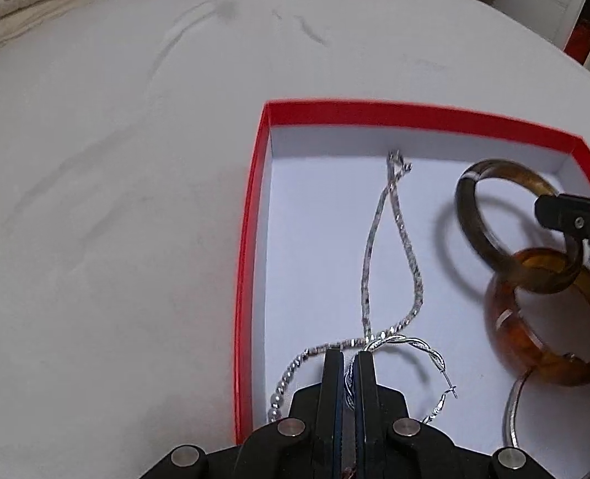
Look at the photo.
Where along the depth axis is the red box @ (252, 249), counting from the camera in millimeters? No need to be exact. 130
What's the depth to point (90, 196) in millimeters? No need to be exact. 184
Need to know how much deeper point (353, 168) is than point (460, 376). (in millimeters) No need to be exact. 65
